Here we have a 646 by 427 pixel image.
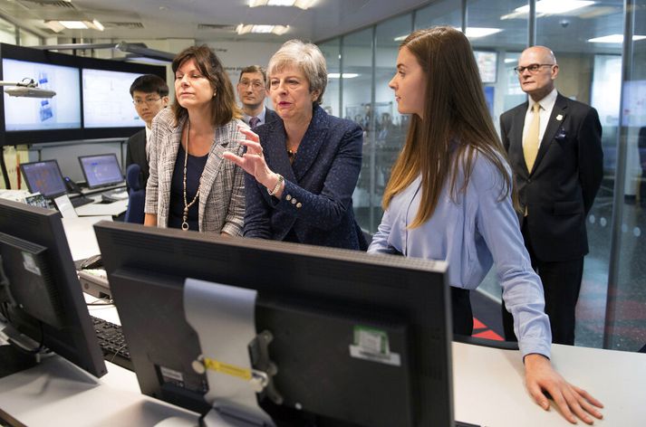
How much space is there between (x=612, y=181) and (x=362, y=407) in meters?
3.26

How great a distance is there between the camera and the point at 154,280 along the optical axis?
0.90 m

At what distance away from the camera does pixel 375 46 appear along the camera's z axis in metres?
7.15

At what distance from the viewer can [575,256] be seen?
114 inches

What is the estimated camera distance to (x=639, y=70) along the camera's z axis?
126 inches

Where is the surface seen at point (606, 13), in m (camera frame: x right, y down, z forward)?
(1.81, -1.28, 3.43)

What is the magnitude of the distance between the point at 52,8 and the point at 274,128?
6113 millimetres

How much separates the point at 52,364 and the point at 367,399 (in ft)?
3.16

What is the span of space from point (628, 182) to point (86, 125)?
4.80m

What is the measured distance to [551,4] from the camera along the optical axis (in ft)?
12.9

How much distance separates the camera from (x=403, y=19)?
6.36 metres

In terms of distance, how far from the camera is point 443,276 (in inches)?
27.2

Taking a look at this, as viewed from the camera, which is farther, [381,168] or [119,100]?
[381,168]

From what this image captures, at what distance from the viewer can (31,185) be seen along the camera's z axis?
13.1 ft

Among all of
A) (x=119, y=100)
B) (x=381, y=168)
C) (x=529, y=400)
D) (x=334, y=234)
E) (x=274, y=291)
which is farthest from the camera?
(x=381, y=168)

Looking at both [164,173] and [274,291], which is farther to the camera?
[164,173]

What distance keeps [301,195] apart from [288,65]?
18.9 inches

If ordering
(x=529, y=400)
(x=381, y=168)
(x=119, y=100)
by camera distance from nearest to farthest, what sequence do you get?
(x=529, y=400)
(x=119, y=100)
(x=381, y=168)

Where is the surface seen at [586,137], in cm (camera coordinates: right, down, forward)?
(141, -40, 288)

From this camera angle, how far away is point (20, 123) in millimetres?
4227

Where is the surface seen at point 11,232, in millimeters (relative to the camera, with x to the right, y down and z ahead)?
(-705, 42, 1216)

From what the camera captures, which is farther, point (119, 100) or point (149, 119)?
point (119, 100)

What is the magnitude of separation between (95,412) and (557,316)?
98.9 inches
